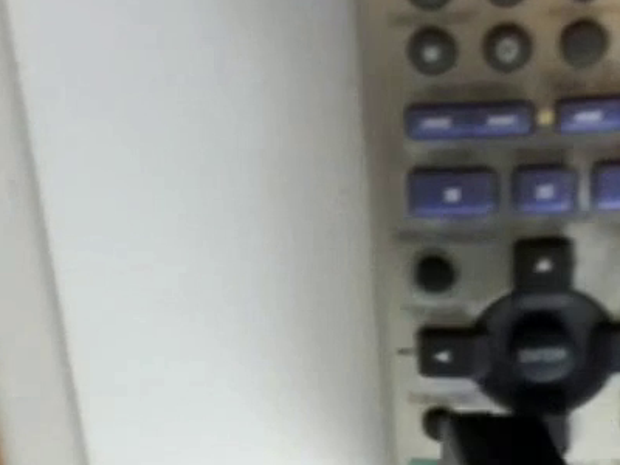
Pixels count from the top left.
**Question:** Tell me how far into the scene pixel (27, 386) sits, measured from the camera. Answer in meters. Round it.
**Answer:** 0.23 m

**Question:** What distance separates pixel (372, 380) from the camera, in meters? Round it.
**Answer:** 0.21 m

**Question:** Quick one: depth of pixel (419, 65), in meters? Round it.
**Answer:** 0.16 m

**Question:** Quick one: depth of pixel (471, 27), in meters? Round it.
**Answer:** 0.15 m

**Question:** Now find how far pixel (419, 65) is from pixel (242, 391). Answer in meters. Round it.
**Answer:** 0.09 m

